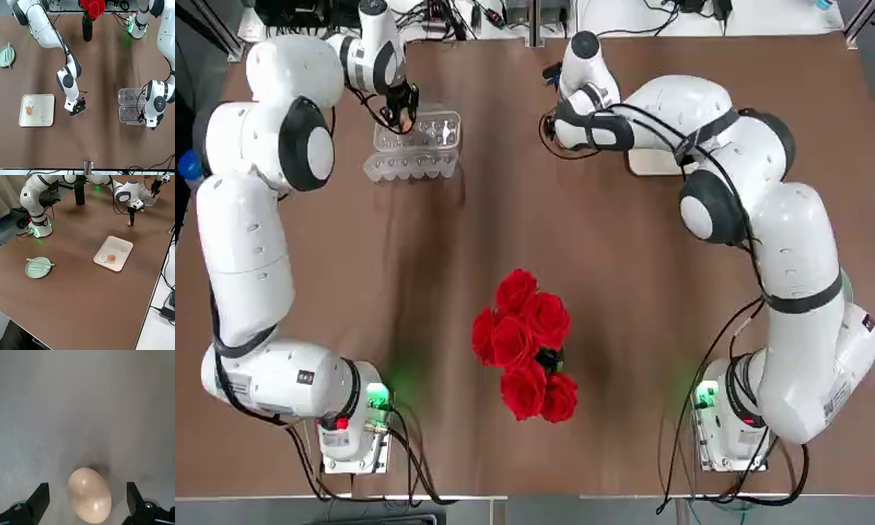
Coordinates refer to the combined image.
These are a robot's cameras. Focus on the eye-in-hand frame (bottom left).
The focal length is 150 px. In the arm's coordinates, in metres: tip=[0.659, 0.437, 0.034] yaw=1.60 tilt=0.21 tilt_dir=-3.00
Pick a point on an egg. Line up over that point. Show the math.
Egg: pixel (89, 495)
Spot straight below the gripper: (89, 484)
Offset right in the image ≈ 0.001 m
Offset up in the image ≈ -0.006 m
Image right, in the arm's axes = (cos(yaw), sin(yaw)) = (cos(1.60), sin(1.60)) = (-0.029, 1.000)
Image up, in the arm's axes = (-sin(yaw), cos(yaw)) = (-1.000, -0.029)
Move = offset right × image right + offset up × image up = 0.001 × (-0.029, 1.000) + (-0.006) × (-1.000, -0.029) = (0.006, 0.001) m
Target = tip + move = (0.659, 0.437) + (0.006, 0.001) = (0.665, 0.438) m
Distance to move = √(0.006² + 0.001²) = 0.006 m
Lined up to begin with (within 0.02 m)? 0.006 < 0.02, so yes
